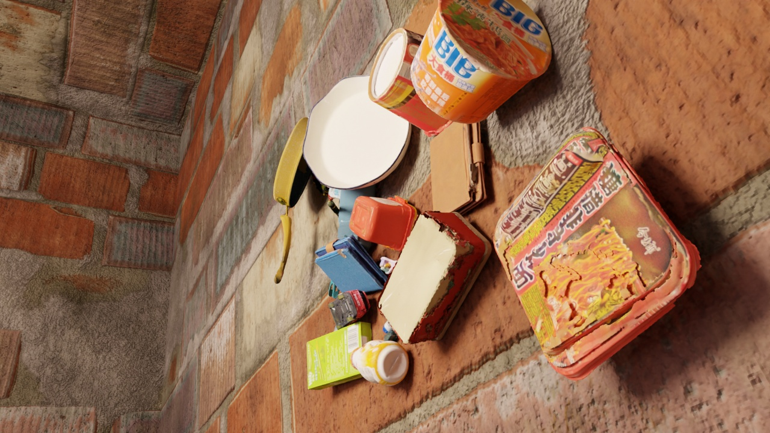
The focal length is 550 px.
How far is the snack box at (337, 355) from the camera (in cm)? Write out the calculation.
Edge pixels: (369, 323), (308, 388)
Physical span ≈ 15.4 cm
Span in pixels = √((369 − 308)² + (388 − 323)²) = 89 px
Distance = focal length × physical span / span in pixels = 550 × 15.4 / 89 = 95.2 cm
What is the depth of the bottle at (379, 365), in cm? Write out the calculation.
Edge pixels: (351, 362), (409, 362)
Physical span ≈ 8.6 cm
Span in pixels = 409 − 351 = 58 px
Distance = focal length × physical span / span in pixels = 550 × 8.6 / 58 = 81.6 cm
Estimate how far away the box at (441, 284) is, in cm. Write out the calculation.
Edge pixels: (463, 217), (399, 338)
Physical span ≈ 17.6 cm
Span in pixels = √((463 − 399)² + (338 − 217)²) = 137 px
Distance = focal length × physical span / span in pixels = 550 × 17.6 / 137 = 70.7 cm
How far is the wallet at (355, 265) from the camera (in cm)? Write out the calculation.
Edge pixels: (335, 241), (376, 292)
Physical span ≈ 11.0 cm
Span in pixels = √((376 − 335)² + (292 − 241)²) = 65 px
Distance = focal length × physical span / span in pixels = 550 × 11.0 / 65 = 93.1 cm
